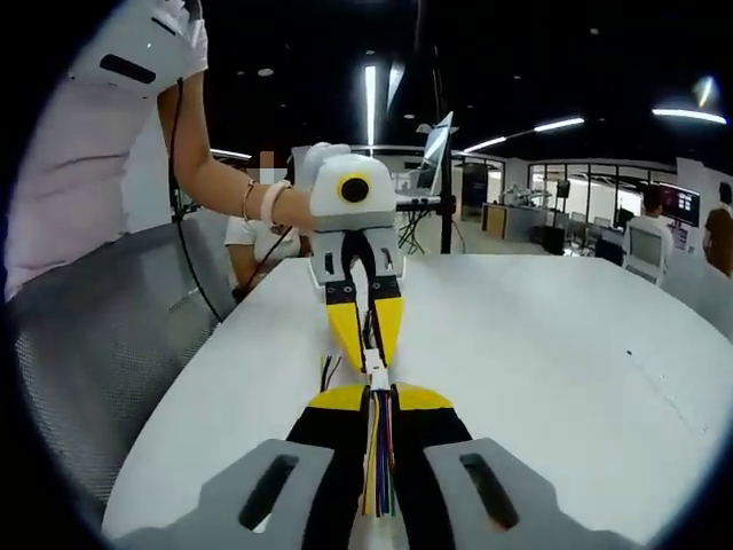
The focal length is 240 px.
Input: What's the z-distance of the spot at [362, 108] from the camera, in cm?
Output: Seen from the camera, the spot at [362, 108] lies at a depth of 361.5 cm.
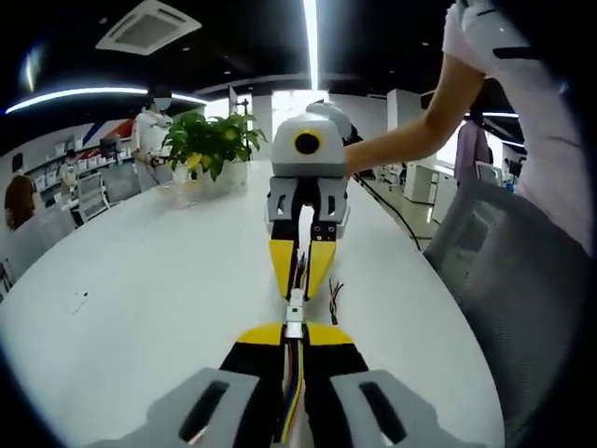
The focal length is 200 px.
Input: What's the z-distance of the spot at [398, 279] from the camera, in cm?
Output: Seen from the camera, the spot at [398, 279] lies at a depth of 25.5 cm.
